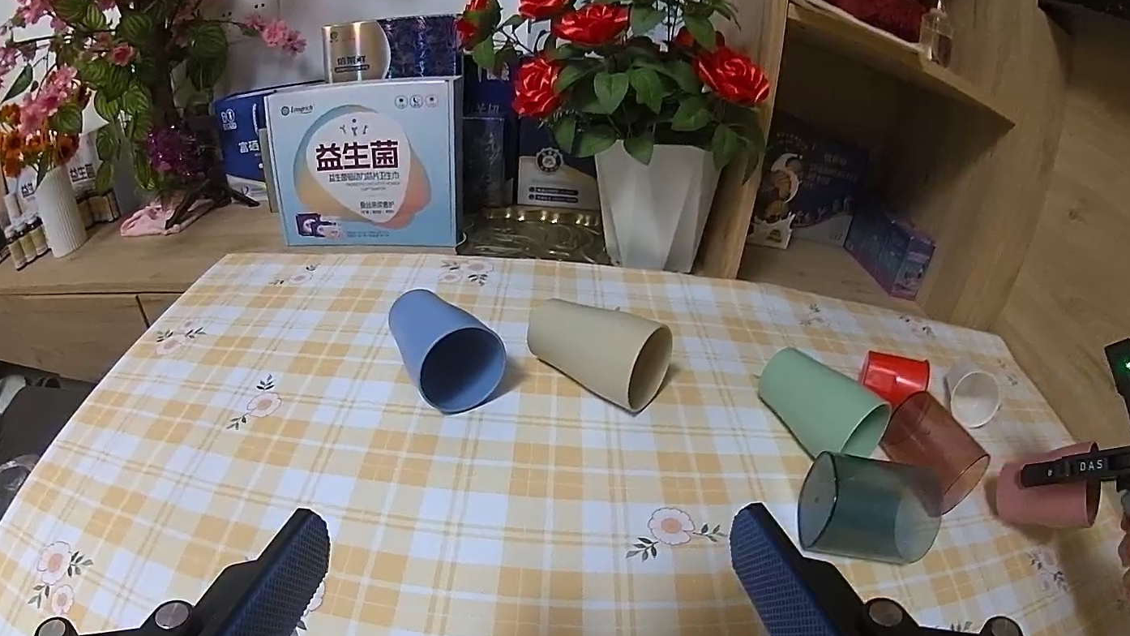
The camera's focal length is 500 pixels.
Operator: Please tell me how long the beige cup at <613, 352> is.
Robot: Approx. 119 mm
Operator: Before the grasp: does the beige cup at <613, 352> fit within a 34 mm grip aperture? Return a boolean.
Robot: False
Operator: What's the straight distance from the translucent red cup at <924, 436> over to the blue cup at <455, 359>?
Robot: Approx. 393 mm
